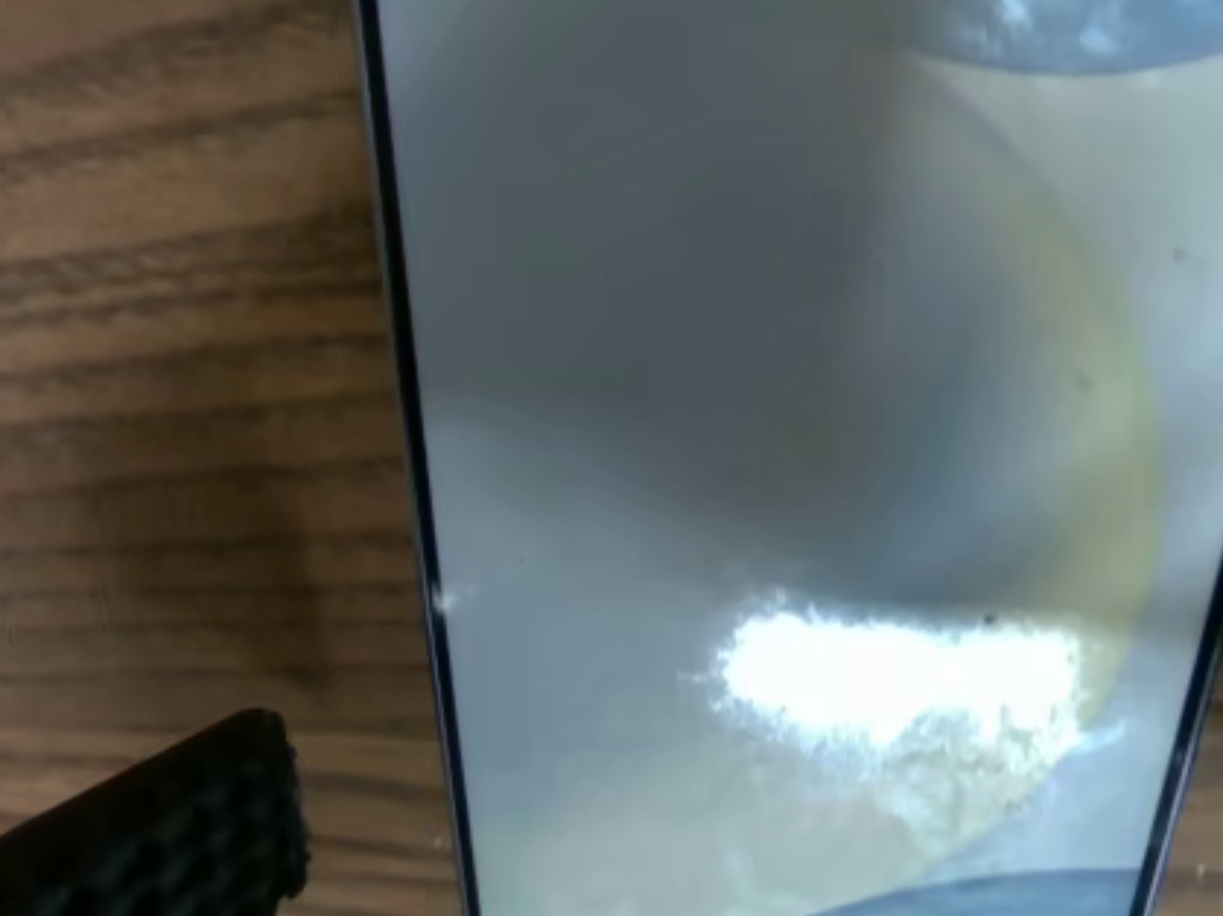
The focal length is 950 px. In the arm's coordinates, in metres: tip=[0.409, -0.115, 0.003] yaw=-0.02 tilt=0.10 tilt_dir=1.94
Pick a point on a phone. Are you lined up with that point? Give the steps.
Phone: pixel (859, 176)
Where the gripper would land: (746, 754)
Error right in the picture ≈ 0.009 m
Error up in the picture ≈ 0.057 m
Picture right, in the arm's axes = (cos(yaw), sin(yaw)) = (cos(-0.02), sin(-0.02)) = (1.000, -0.020)
Picture up, in the arm's axes = (-sin(yaw), cos(yaw)) = (0.020, 1.000)
Move = error right * picture right + error up * picture up = 0.009 * (1.000, -0.020) + 0.057 * (0.020, 1.000) = (0.010, 0.057) m
Target = tip + move = (0.409, -0.115) + (0.010, 0.057) = (0.419, -0.058) m
Length of the move = sqrt(0.010^2 + 0.057^2) = 0.058 m
Lined up (within 0.02 m)? 0.058 >= 0.02, so no
